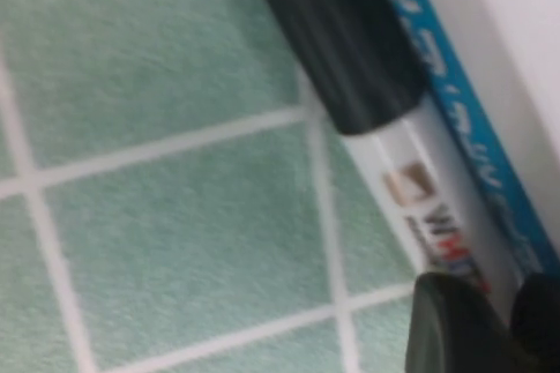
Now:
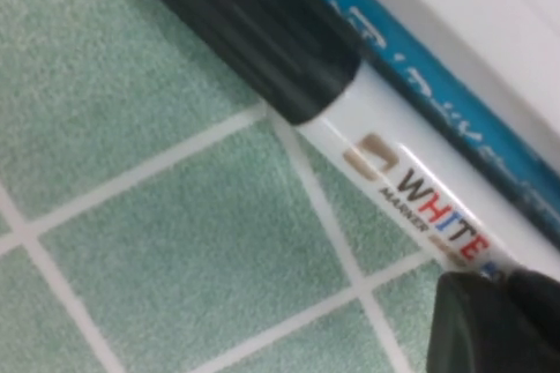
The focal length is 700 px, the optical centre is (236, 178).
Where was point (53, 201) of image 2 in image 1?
[70, 155]
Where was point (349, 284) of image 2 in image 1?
[331, 301]
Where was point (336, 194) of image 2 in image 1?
[342, 213]
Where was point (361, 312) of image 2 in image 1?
[335, 331]
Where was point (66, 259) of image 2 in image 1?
[65, 217]
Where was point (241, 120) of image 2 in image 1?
[279, 118]
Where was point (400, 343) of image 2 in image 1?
[361, 367]
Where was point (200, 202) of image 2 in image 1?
[214, 191]
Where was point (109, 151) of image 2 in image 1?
[140, 118]
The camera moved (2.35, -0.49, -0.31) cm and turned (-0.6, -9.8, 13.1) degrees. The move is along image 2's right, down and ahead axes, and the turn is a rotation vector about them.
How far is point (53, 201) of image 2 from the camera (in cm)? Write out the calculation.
Same point in image 1: (70, 155)
Lens distortion: small
With the camera's turn undone = (70, 155) rotated by (0.6, 9.8, -13.1) degrees = (190, 172)
Disparity in x = 190 - 53 = 137 px
Pixels from centre = 190 - 236 = -46 px
Depth = (focal length × move right - pixels from centre × move ahead) / disparity = (700 × 2.35 - (-46) × (-0.31)) / 137 = (1645 - 14.26) / 137 = 1630.74 / 137 = 11.9 cm
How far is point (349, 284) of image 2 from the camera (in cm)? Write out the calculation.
Same point in image 1: (331, 301)
Lens distortion: small
With the camera's turn undone = (331, 301) rotated by (0.6, 9.8, -13.1) degrees = (482, 259)
Disparity in x = 482 - 349 = 133 px
Pixels from centre = 482 - 236 = 246 px
Depth = (focal length × move right - pixels from centre × move ahead) / disparity = (700 × 2.35 - 246 × (-0.31)) / 133 = (1645 - (-76.26)) / 133 = 1721.26 / 133 = 12.9 cm
